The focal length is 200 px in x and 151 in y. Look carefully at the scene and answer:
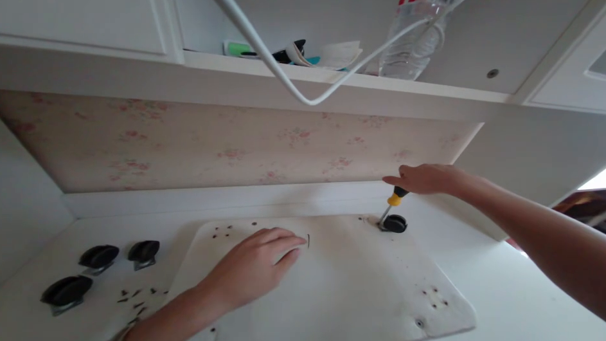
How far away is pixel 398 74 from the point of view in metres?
0.272

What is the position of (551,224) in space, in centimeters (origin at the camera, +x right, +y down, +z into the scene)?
(24.3, 7.0, 17.7)

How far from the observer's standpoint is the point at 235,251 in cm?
28.6

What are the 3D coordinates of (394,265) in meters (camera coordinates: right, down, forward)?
(0.188, 0.253, 0.407)

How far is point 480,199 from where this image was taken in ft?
0.736

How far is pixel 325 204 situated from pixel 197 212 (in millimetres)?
360

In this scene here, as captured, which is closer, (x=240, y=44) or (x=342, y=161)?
(x=240, y=44)

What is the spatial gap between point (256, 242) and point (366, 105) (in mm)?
484

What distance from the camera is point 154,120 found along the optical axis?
474mm

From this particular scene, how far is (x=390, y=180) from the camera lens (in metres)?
0.379

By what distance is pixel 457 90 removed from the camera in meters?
0.216

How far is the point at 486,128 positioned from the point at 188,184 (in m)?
1.007

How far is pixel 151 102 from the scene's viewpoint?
443 millimetres

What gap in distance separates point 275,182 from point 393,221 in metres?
0.382

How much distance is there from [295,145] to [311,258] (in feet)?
1.198

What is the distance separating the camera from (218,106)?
47.1 centimetres

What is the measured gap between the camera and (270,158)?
1.952ft

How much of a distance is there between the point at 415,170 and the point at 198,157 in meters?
0.538

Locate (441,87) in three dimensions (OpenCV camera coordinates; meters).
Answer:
(0.160, -0.126, 0.208)
